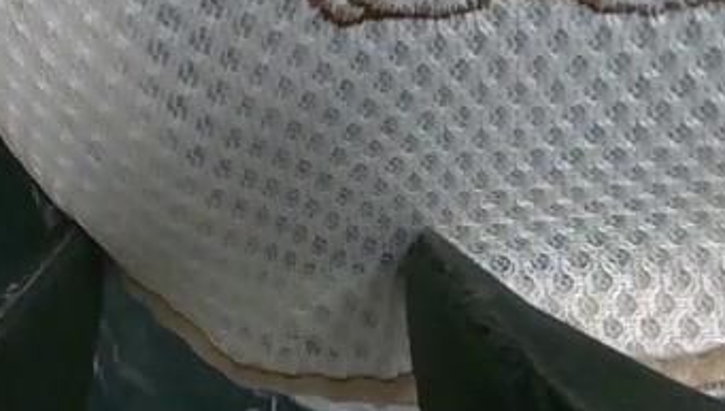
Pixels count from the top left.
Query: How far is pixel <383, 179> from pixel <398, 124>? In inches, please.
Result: 0.4in
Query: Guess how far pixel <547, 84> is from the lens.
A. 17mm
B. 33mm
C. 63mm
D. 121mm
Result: D.
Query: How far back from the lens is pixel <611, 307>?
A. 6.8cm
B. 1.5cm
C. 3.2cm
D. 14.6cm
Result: D.
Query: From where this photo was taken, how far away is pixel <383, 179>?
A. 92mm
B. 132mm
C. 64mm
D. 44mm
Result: B.
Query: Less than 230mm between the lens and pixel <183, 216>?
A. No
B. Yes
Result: B.
